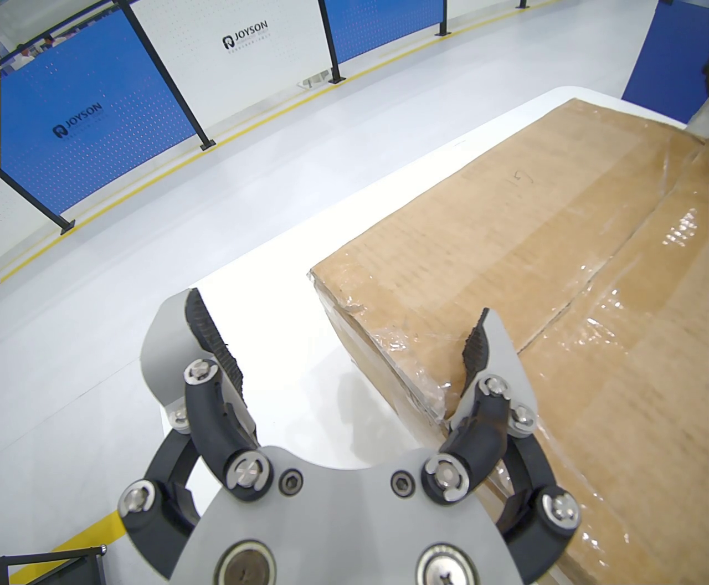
Prompt: Okay, pixel (x=355, y=384) versus pixel (x=402, y=331): which one's closer to the camera?
Response: Pixel (x=402, y=331).

Prompt: Please report the distance between the lens and pixel (x=523, y=44). [m]
Response: Approximately 2.25 m.

Prompt: Nearer to camera: pixel (x=145, y=49), or pixel (x=564, y=41)?
Response: Pixel (x=145, y=49).

Prompt: What's nearer the camera in this picture, pixel (x=134, y=203) or pixel (x=623, y=309)?
Response: Pixel (x=623, y=309).

Prompt: Can you measure pixel (x=623, y=309) to pixel (x=355, y=384) in m?
Response: Approximately 0.23 m.

